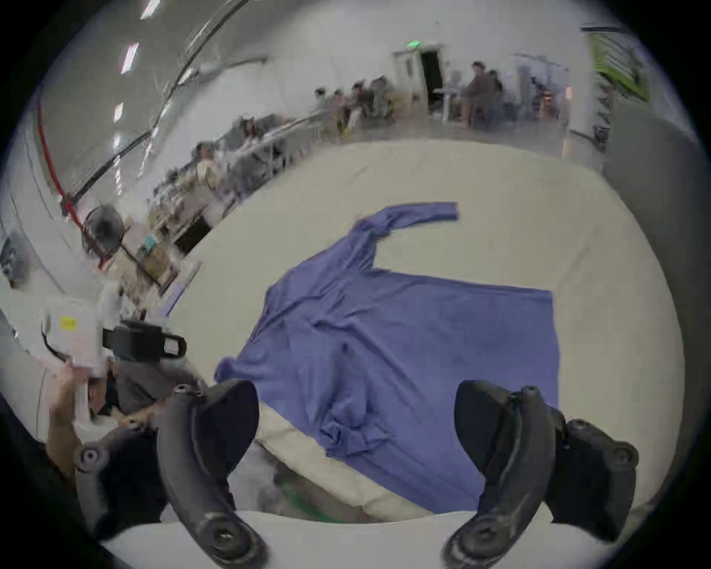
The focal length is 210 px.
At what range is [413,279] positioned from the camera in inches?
16.28

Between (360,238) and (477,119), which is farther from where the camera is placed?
(477,119)

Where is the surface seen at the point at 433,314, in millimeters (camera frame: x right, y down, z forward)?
(138, 52, 352)

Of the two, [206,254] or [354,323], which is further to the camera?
[206,254]

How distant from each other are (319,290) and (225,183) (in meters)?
2.582

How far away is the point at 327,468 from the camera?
0.744ft

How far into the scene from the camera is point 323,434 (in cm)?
25.7

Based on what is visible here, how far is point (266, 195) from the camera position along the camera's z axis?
1.051 metres

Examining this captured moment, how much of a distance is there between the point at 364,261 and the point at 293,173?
1.046 m

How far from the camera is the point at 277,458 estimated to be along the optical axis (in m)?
0.245

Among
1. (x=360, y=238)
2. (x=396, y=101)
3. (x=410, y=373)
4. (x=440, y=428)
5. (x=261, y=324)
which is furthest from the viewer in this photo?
(x=396, y=101)

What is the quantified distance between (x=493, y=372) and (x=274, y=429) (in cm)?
36.1

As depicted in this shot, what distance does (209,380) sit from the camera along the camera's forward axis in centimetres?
37.4

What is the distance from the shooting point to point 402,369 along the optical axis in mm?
305

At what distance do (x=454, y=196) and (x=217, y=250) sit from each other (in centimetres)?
94.4

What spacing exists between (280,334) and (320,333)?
9.0cm

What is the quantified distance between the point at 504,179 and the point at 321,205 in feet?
2.269

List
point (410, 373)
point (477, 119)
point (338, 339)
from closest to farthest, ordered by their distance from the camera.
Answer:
point (410, 373), point (338, 339), point (477, 119)

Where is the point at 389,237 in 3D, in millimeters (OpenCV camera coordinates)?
(85, -119, 518)

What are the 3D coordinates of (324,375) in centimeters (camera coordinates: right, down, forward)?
(-5.0, 15.1, 32.5)

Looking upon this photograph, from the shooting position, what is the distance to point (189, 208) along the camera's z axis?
14.754 feet

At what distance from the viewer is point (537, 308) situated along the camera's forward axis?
0.941 ft

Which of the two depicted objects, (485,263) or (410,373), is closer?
(410,373)
